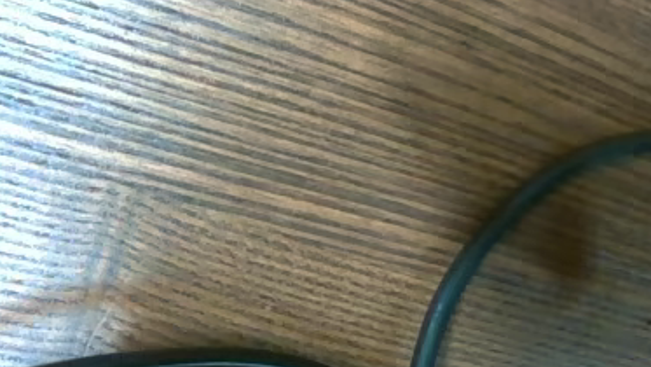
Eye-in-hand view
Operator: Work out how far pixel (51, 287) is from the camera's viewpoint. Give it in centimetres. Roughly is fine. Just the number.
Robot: 10
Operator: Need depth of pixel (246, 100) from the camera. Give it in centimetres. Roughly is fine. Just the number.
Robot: 9
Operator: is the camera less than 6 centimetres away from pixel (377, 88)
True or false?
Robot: False
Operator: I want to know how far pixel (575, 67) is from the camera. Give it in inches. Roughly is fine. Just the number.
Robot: 4
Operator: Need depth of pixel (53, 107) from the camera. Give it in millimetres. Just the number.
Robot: 93
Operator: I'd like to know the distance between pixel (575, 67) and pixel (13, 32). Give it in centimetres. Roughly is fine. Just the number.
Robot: 9
